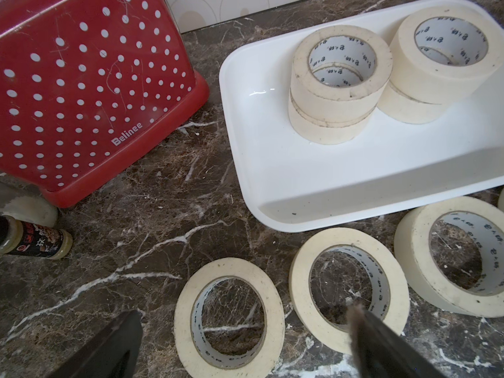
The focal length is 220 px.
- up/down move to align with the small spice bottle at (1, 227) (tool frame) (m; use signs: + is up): -0.042
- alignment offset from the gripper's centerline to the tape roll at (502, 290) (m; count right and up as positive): [0.250, -0.085]
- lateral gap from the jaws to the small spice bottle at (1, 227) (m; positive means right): -0.255
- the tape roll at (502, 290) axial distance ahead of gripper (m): 0.090
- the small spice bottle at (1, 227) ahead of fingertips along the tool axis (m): 0.129
